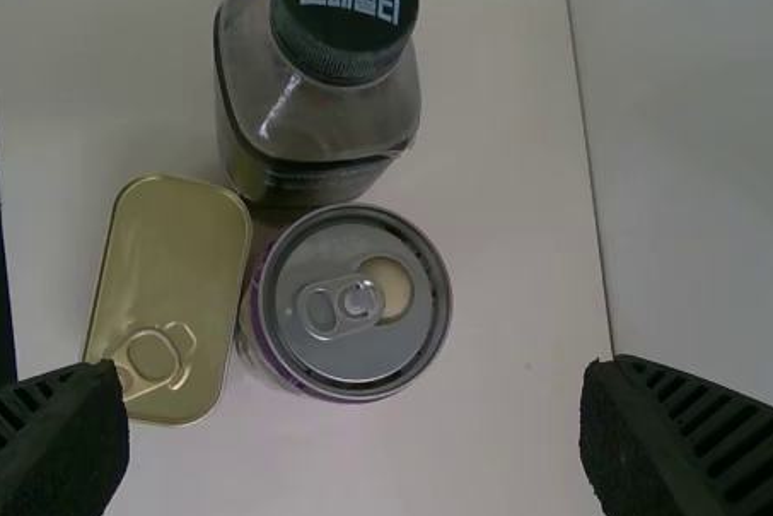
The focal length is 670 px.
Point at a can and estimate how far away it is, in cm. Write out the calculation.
Location: (345, 301)
Edges: (251, 278), (448, 327)
Size in the image = √((448 − 251)² + (327 − 278)²) = 203 px
Actual size ≈ 5.7 cm
Depth = focal length × actual size / size in the image = 670 × 5.7 / 203 = 18.8 cm
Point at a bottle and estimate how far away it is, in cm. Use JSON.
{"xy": [316, 53], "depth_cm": 18.0}
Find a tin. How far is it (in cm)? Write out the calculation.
Location: (164, 316)
Edges: (142, 419), (192, 181)
Size in the image = √((192 − 142)² + (419 − 181)²) = 243 px
Actual size ≈ 9.8 cm
Depth = focal length × actual size / size in the image = 670 × 9.8 / 243 = 27.0 cm
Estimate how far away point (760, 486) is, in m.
0.079
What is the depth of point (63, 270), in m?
0.304
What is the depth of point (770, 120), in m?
0.268
